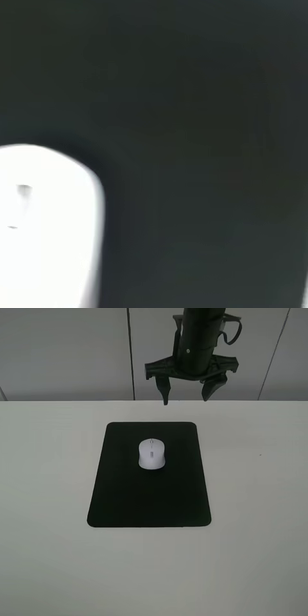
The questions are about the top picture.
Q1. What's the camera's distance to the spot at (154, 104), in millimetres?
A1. 269 mm

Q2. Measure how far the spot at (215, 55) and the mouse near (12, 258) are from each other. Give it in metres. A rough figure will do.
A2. 0.12 m

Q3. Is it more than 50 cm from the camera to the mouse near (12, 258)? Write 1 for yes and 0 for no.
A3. 0

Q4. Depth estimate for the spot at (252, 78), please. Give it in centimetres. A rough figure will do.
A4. 27 cm

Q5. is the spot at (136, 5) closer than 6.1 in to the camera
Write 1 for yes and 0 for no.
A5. 0

